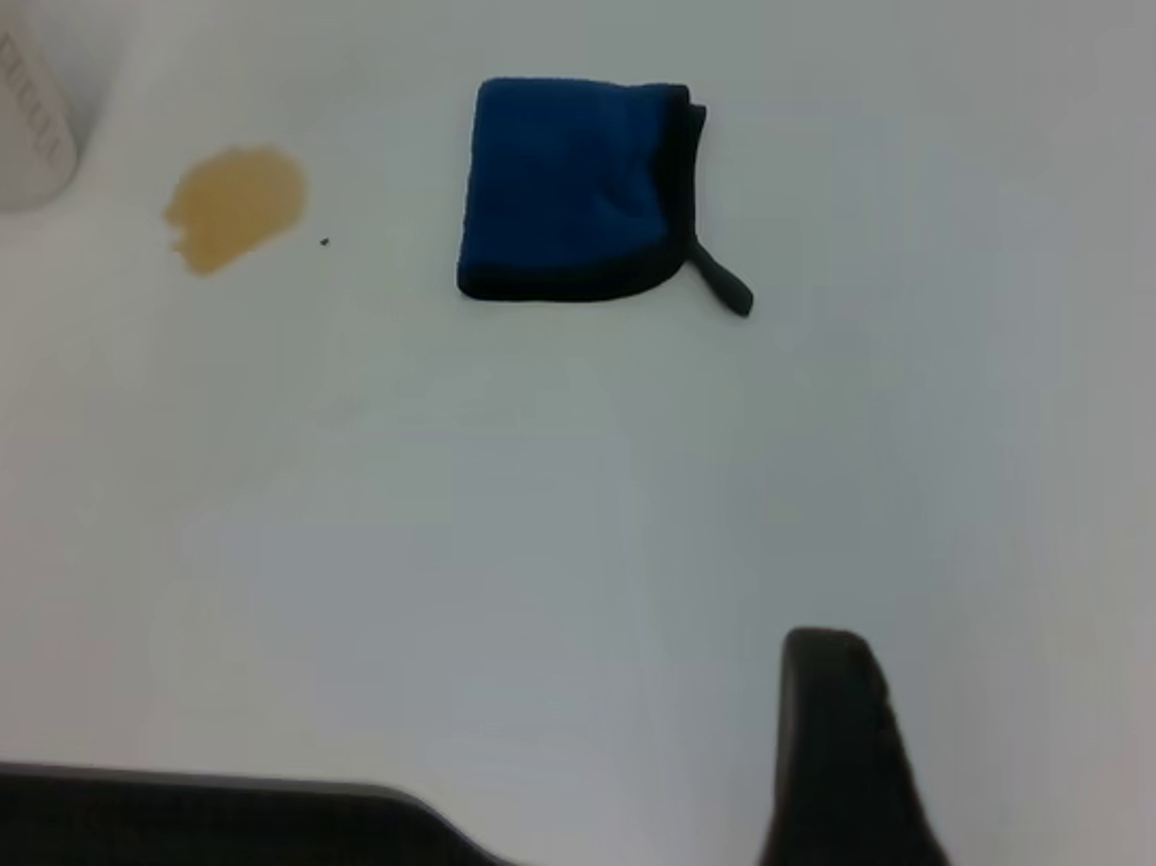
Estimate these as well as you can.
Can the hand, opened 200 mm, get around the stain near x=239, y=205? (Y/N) Y
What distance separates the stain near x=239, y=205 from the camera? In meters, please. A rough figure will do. 0.61
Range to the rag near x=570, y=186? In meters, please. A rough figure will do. 0.60
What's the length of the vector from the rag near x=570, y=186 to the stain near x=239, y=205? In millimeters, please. 155
